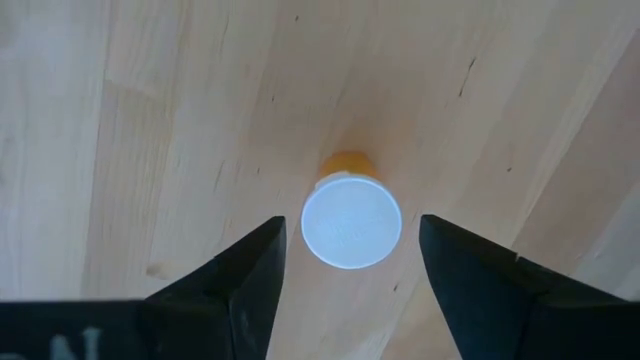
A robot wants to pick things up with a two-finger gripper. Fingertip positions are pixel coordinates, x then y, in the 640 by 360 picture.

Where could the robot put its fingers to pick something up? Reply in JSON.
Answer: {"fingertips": [[286, 207], [411, 193]]}

